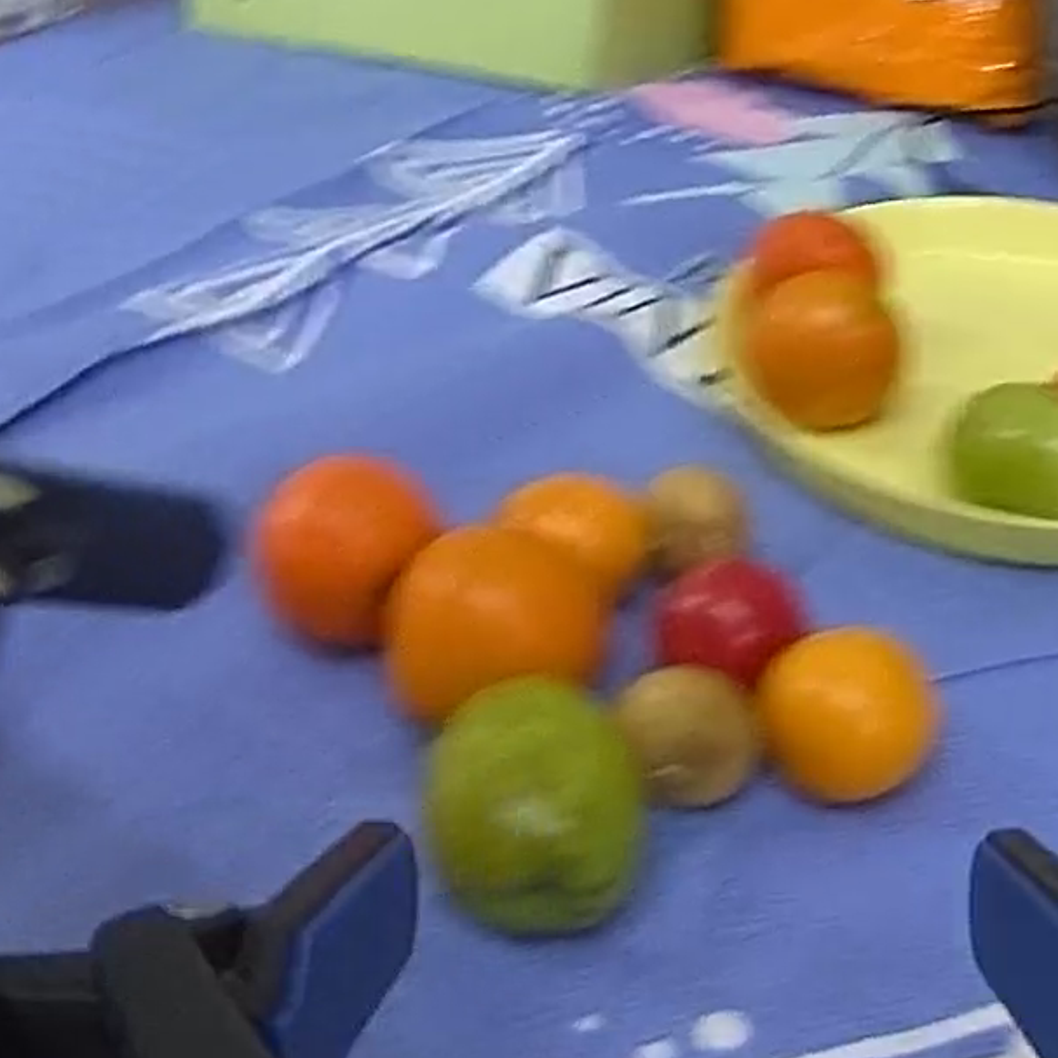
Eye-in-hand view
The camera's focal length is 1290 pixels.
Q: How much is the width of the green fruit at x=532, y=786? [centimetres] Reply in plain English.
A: It measures about 4 centimetres.
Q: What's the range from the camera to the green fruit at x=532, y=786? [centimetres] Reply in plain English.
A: About 20 centimetres from the camera.
